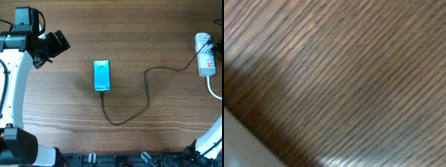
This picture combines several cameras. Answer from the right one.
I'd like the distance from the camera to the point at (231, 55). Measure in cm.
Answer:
Estimated at 11.6cm.
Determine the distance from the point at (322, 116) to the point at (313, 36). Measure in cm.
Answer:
Approximately 3.2cm.
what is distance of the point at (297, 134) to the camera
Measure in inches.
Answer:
I'd say 4.5in.
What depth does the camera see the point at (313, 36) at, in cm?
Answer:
Approximately 10.5cm.
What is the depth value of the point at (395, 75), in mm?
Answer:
It's roughly 99mm from the lens.
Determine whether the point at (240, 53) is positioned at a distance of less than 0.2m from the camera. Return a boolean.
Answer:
True
